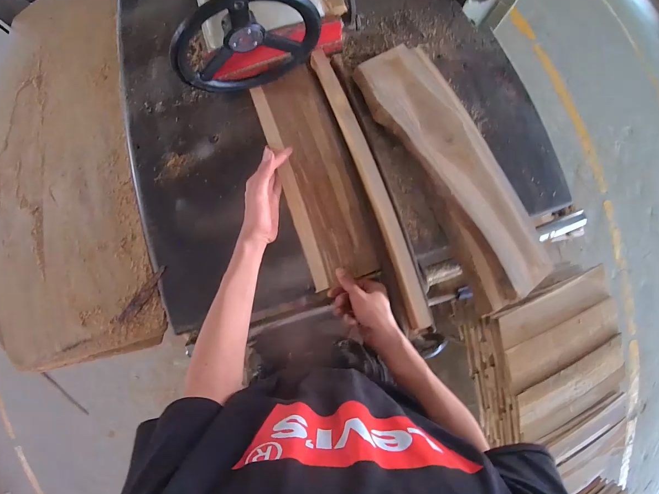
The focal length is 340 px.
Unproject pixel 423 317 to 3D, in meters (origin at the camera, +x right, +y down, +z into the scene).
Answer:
(0.152, 0.112, 0.526)

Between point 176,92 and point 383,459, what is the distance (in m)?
0.72

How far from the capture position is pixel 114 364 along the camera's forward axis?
1.26 metres

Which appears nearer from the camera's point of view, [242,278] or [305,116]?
[242,278]

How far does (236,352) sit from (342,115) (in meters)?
0.42

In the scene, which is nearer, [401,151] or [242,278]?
[242,278]

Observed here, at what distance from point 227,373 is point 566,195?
0.75 m

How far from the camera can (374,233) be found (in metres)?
0.58

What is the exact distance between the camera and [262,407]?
34.5 cm

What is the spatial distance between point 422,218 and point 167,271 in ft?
1.57

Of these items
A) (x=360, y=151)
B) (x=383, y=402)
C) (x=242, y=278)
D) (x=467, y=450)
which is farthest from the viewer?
(x=360, y=151)

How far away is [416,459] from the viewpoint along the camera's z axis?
0.24 meters

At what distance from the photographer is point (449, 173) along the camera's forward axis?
0.56 m

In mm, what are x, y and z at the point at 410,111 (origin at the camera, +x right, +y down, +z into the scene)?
(148, -245, 570)

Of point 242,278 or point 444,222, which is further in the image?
point 444,222

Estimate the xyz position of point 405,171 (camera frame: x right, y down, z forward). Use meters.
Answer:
(0.139, -0.140, 0.605)

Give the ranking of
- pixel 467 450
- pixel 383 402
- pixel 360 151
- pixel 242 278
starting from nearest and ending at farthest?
pixel 467 450 → pixel 383 402 → pixel 242 278 → pixel 360 151

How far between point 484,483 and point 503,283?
417mm

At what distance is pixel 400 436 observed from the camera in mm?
285

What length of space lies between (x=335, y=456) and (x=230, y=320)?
25.3 centimetres

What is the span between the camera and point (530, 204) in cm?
60.2

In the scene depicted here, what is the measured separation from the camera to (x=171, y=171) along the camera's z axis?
59.9 cm

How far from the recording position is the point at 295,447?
249mm
